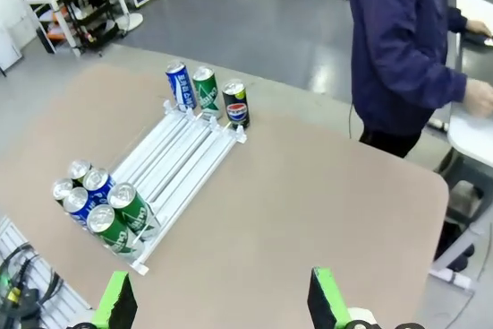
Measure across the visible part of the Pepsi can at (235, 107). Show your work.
True span ≈ 10.3 cm
Endpoints: (232, 80), (238, 124)
Span in the image = √((238 − 232)² + (124 − 80)²) = 44 px
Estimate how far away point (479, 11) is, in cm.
100.7
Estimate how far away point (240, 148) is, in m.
0.730
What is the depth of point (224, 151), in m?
0.726
